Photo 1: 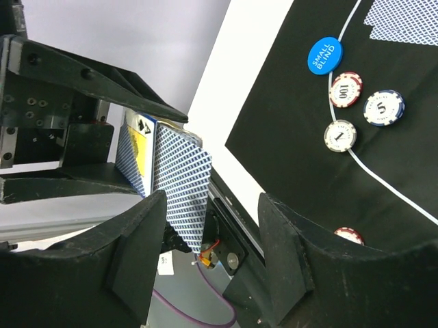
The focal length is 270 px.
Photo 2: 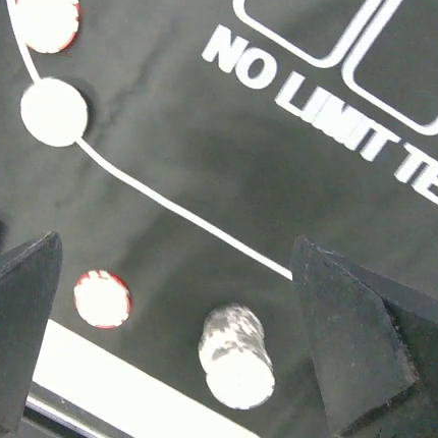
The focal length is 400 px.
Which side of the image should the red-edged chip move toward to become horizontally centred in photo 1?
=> left
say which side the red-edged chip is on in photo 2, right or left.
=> left
